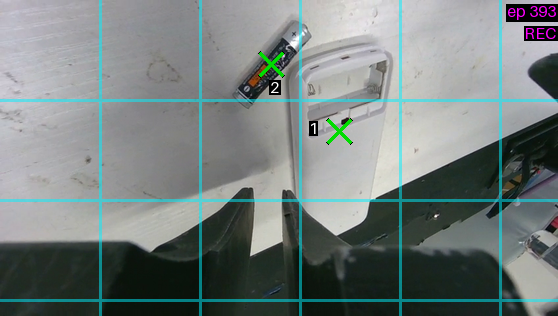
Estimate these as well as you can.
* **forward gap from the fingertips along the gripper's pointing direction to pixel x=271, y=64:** 2.7 centimetres
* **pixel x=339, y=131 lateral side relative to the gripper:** Right
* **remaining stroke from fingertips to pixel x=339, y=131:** 2.5 centimetres
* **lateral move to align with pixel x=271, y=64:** 0.2 centimetres to the right
